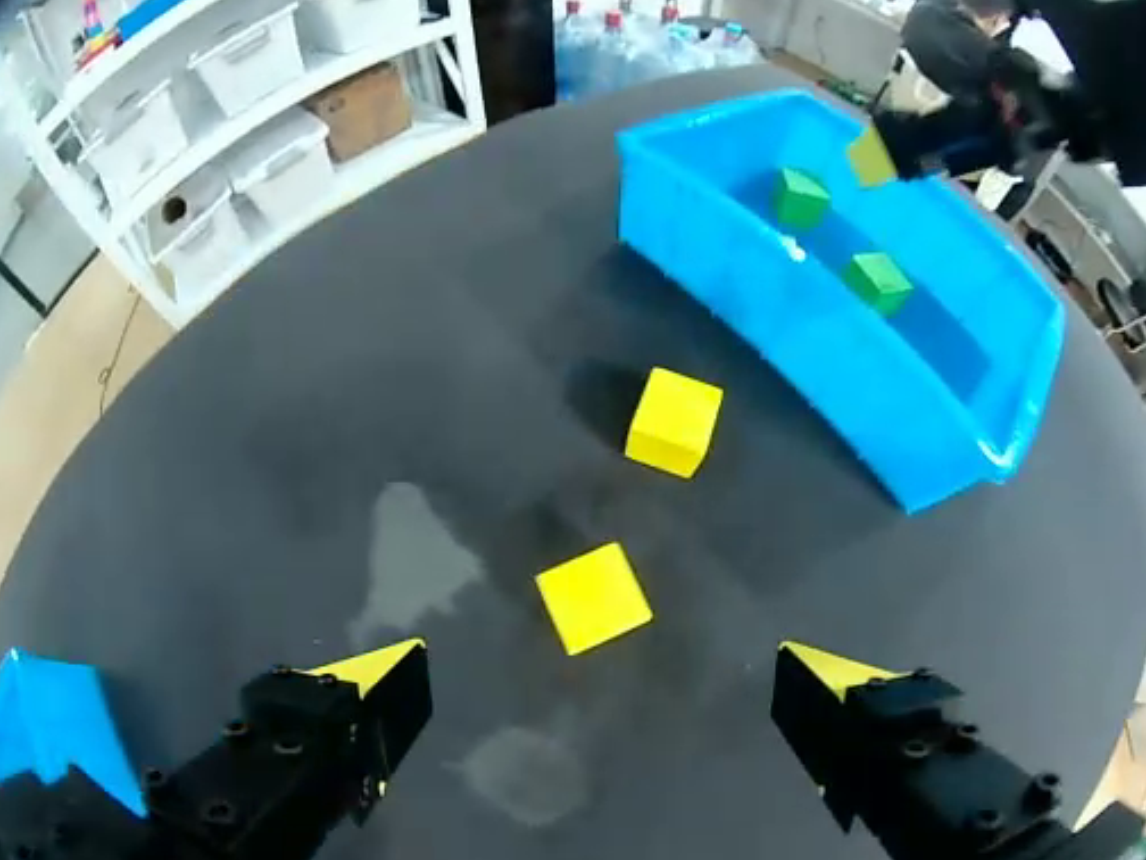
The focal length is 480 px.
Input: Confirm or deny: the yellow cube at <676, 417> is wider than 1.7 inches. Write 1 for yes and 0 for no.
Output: 0
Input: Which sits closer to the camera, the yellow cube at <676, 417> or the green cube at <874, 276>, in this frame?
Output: The yellow cube
